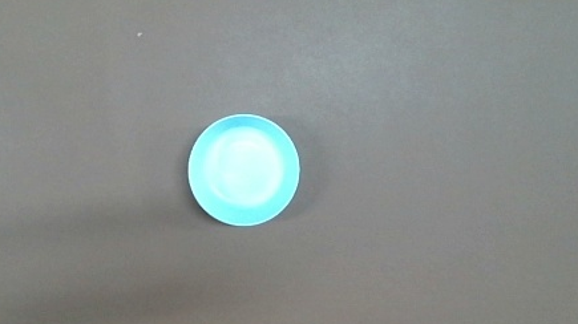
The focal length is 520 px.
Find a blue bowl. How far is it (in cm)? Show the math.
Location: (243, 170)
Edge pixels: (188, 170), (300, 170)
Size in pixels = 300 − 188 = 112 px
Actual size ≈ 12.5 cm
Depth = focal length × actual size / size in pixels = 520 × 12.5 / 112 = 58.0 cm
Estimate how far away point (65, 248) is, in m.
0.621
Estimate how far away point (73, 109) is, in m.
0.588
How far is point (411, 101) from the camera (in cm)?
57.7
